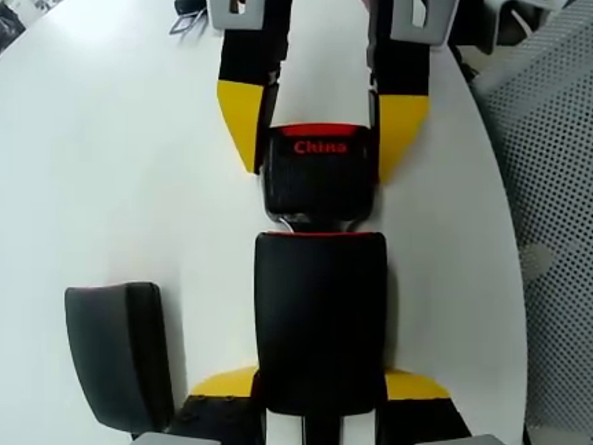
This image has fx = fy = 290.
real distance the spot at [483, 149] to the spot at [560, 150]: 2.0 inches
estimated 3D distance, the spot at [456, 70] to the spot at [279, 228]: 6.5 inches
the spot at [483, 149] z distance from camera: 5.7 inches
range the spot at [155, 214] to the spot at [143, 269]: 1.2 inches
